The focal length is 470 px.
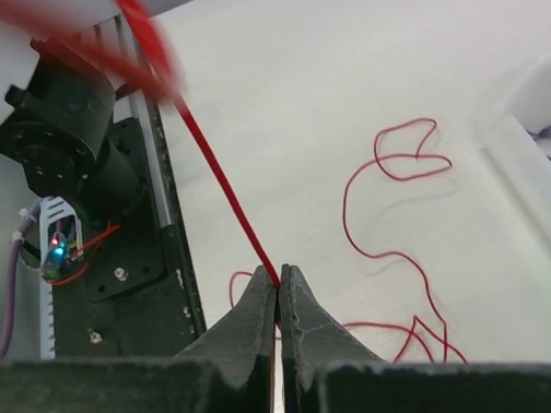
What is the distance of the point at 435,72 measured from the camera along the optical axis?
0.435 m

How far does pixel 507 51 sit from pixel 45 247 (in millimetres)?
460

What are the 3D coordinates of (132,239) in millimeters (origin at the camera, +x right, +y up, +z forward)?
(-122, -29, 406)

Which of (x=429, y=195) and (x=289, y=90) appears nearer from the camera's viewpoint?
(x=429, y=195)

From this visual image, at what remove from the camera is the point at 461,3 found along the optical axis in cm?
47.6

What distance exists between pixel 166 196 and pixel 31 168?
12.2 centimetres

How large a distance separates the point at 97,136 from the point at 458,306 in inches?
11.11

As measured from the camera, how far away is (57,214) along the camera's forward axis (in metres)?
0.459

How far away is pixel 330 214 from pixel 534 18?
10.86 inches

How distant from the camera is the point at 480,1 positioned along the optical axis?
471mm

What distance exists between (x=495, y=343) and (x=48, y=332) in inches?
13.35

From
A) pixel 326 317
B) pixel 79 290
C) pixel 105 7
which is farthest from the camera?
pixel 105 7

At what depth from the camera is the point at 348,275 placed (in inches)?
13.74

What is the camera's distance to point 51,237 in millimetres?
444

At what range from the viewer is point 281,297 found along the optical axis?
0.112m

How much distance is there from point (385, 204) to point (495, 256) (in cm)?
8.9

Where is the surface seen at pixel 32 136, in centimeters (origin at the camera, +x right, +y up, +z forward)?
(-16.4, 4.8, 32.2)

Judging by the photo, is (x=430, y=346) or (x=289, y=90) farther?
(x=289, y=90)

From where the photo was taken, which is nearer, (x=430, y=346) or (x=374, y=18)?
(x=430, y=346)

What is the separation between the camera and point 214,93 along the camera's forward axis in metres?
0.496

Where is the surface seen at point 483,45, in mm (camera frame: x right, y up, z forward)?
(194, 150, 439)

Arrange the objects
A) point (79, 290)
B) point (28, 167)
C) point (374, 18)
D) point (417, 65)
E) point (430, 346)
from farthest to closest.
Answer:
point (374, 18) > point (417, 65) > point (79, 290) > point (28, 167) > point (430, 346)

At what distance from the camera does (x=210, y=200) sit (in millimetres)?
422
